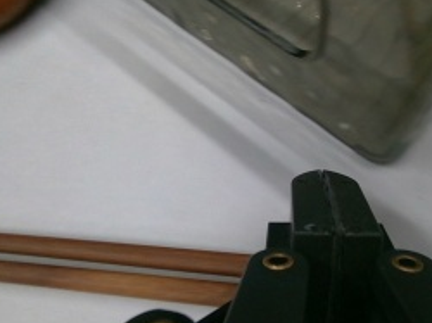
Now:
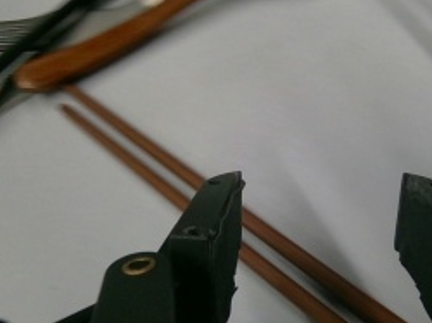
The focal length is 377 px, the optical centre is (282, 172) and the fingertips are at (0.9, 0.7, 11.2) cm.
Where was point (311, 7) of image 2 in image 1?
[8, 63]
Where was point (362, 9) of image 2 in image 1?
[66, 53]
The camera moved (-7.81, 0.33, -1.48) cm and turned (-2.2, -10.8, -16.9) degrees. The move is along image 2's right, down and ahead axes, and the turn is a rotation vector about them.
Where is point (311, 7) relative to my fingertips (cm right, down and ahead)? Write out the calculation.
Match in image 1: (8, 63)
Lens distortion: small
With the camera's turn undone = (8, 63) rotated by (2.2, 10.8, 16.9) degrees = (141, 0)
Parallax in x = 141 − 311 = -170 px
Pixels from centre = 141 − 282 = -141 px
Depth = (focal length × move right − pixels from centre × move ahead) / parallax = (377 × (-7.81) − (-141) × (-1.48)) / (-170) = (-2944.37 − 208.68) / (-170) = -3153.05 / (-170) = 18.5 cm
Right of the camera = (x − centre x) × depth / focal length = (311 − 282) × 18.5 / 377 = 1.4 cm
Down from the camera = (y − centre y) × depth / focal length = (7 − 172) × 18.5 / 377 = -8.1 cm
Offset = (right, down, depth) − fingertips = (1.4, -8.1, 18.5) − (0.9, 0.7, 11.2) = (0.5, -8.8, 7.3) cm
Between the fingers? no
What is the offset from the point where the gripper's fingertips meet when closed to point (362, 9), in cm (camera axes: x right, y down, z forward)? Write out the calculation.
Match in image 1: (66, 53)
Lens distortion: small
With the camera's turn undone = (66, 53) rotated by (2.2, 10.8, 16.9) degrees = (191, 2)
Parallax in x = 191 − 362 = -171 px
Pixels from centre = 191 − 282 = -91 px
Depth = (focal length × move right − pixels from centre × move ahead) / parallax = (377 × (-7.81) − (-91) × (-1.48)) / (-171) = (-2944.37 − 134.68) / (-171) = -3079.05 / (-171) = 18.0 cm
Right of the camera = (x − centre x) × depth / focal length = (362 − 282) × 18.0 / 377 = 3.8 cm
Down from the camera = (y − centre y) × depth / focal length = (9 − 172) × 18.0 / 377 = -7.8 cm
Offset = (right, down, depth) − fingertips = (3.8, -7.8, 18.0) − (0.9, 0.7, 11.2) = (2.9, -8.5, 6.8) cm
Between the fingers? no
